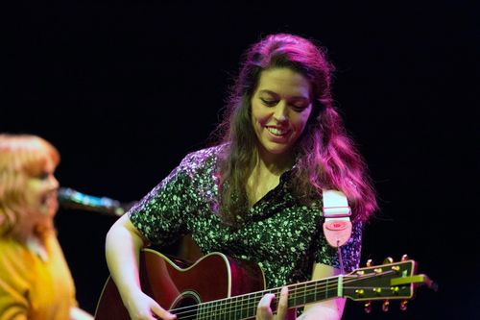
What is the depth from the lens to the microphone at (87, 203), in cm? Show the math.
Opposite edges: (57, 195), (125, 211)
Real size across the view ~ 21.6 cm
Apparent size = sqrt((125 - 57)**2 + (211 - 195)**2) = 70 px
Focal length ~ 1480 px
Distance from the camera = focal length * real size / apparent size = 1480 * 21.6 / 70 = 456.7 cm
